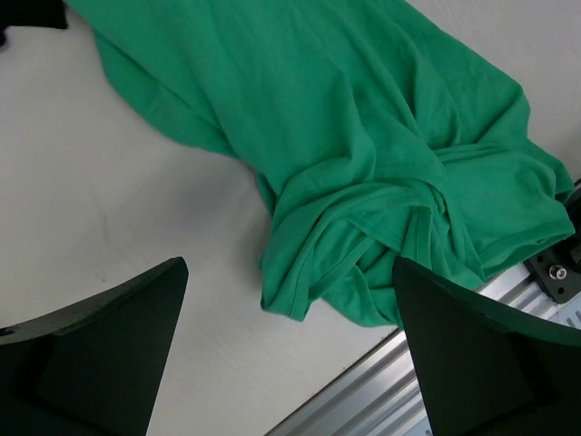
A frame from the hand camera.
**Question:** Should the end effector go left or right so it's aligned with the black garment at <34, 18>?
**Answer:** left

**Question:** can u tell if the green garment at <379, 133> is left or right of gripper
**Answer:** right

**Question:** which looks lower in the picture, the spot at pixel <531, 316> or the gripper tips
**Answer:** the spot at pixel <531, 316>

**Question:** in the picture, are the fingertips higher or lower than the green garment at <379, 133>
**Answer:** lower

